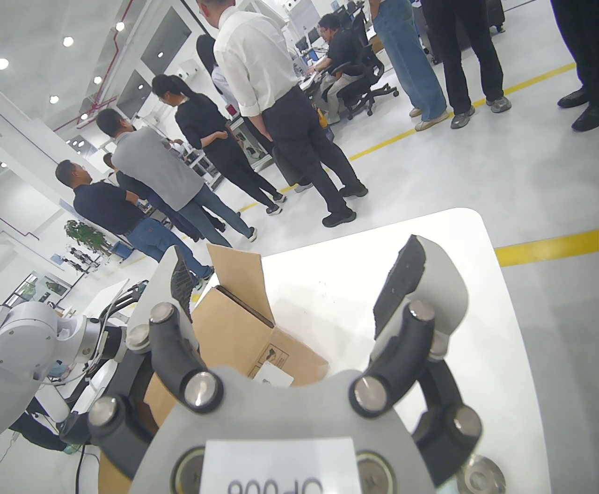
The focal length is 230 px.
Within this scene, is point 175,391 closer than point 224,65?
Yes

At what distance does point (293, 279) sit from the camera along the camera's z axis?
2.263ft

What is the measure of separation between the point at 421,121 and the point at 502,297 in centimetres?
220.2

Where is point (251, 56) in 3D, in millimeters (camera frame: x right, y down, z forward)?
(-196, -961, 1142)

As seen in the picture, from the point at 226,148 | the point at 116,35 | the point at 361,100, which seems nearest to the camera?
the point at 226,148

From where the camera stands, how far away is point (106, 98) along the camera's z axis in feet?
17.75

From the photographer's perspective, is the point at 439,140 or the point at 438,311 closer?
the point at 438,311

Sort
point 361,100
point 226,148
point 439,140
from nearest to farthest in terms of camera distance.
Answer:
1. point 439,140
2. point 226,148
3. point 361,100

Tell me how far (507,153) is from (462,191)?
1.271 feet

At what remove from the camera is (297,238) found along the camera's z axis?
209.3 centimetres

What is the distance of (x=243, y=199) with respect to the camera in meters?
3.84

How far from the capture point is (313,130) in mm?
1503

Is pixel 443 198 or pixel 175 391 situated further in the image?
pixel 443 198

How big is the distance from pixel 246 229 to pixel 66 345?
2.17 meters

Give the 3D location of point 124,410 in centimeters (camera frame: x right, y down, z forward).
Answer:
(-4.6, 4.9, 6.0)

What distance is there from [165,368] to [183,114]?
7.872 ft

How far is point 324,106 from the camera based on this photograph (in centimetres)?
310.8

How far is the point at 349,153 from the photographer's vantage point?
2602 millimetres

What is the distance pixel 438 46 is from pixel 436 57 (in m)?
1.49

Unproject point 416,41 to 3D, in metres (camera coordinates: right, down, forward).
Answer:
(0.941, -1.439, 1.498)

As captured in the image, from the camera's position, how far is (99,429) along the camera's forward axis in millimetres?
55

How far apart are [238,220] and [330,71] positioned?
7.659 feet

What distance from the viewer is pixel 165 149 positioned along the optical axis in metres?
1.86
